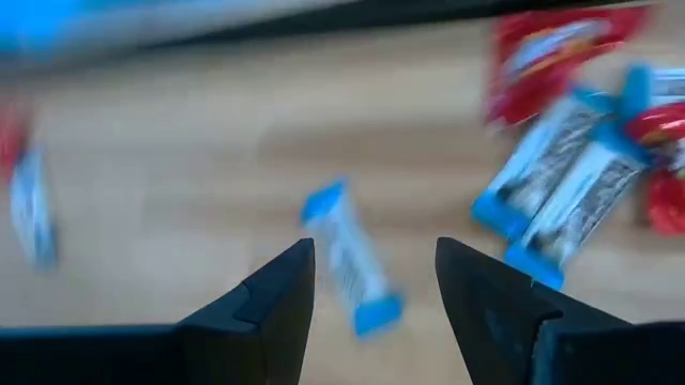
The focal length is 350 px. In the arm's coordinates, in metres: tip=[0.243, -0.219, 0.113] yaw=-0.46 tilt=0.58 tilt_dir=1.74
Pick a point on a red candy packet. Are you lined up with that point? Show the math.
Red candy packet: pixel (550, 41)
Going straight down, the gripper lands at: (433, 240)
Error right in the picture ≈ 0.070 m
Error up in the picture ≈ 0.114 m
Picture right, in the arm's axes = (cos(yaw), sin(yaw)) = (cos(-0.46), sin(-0.46)) = (0.896, -0.444)
Picture up, in the arm's axes = (-sin(yaw), cos(yaw)) = (0.444, 0.896)
Move = error right * picture right + error up * picture up = 0.070 * (0.896, -0.444) + 0.114 * (0.444, 0.896) = (0.113, 0.071) m
New position = tip + move = (0.243, -0.219) + (0.113, 0.071) = (0.356, -0.148) m
Length of the move = sqrt(0.113^2 + 0.071^2) = 0.133 m
Lined up (within 0.02 m)? 0.133 >= 0.02, so no
